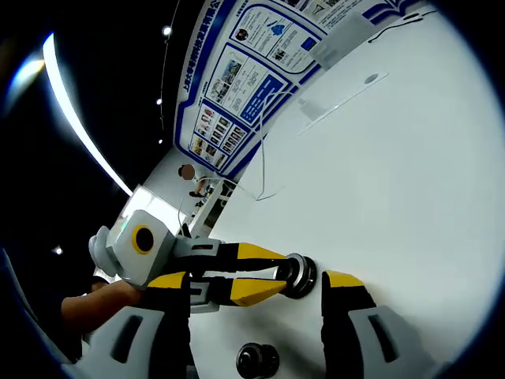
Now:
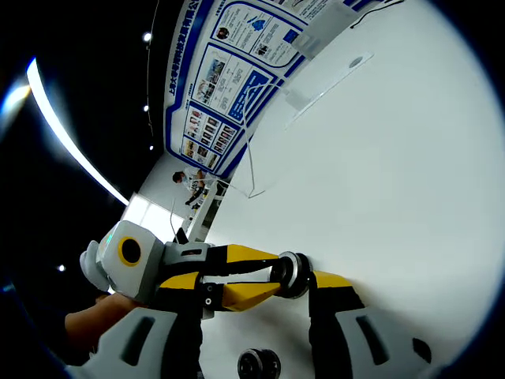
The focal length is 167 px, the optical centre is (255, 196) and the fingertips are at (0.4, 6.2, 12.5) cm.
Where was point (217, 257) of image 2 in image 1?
[227, 254]
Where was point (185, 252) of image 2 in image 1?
[195, 246]
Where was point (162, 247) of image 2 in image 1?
[173, 240]
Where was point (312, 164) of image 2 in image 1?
[323, 174]
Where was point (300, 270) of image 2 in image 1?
[305, 272]
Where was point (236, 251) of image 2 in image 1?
[247, 249]
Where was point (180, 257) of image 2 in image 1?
[190, 250]
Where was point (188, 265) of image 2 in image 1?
[198, 259]
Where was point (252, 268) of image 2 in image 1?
[258, 267]
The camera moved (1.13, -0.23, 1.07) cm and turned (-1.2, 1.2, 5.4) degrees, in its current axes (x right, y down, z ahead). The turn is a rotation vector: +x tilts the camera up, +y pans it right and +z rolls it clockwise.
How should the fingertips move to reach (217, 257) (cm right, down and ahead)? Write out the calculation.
In image 1: (227, 254)
Lens distortion: too large to triangulate
Estimated depth ≈ 14.6 cm
Right of the camera ≈ -3.6 cm
Down from the camera ≈ 5.8 cm
From the fingertips = (right, down, depth) - fingertips = (-3.6, 5.8, 14.6) - (0.4, 6.2, 12.5) = (-4.0, -0.4, 2.1) cm
Would closing now pinch that exact spot? no
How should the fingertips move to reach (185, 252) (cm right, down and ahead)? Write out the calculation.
In image 1: (195, 246)
Lens distortion: too large to triangulate
Estimated depth ≈ 15.9 cm
Right of the camera ≈ -7.5 cm
Down from the camera ≈ 5.9 cm
From the fingertips = (right, down, depth) - fingertips = (-7.5, 5.9, 15.9) - (0.4, 6.2, 12.5) = (-7.9, -0.3, 3.4) cm
Would closing now pinch that exact spot? no
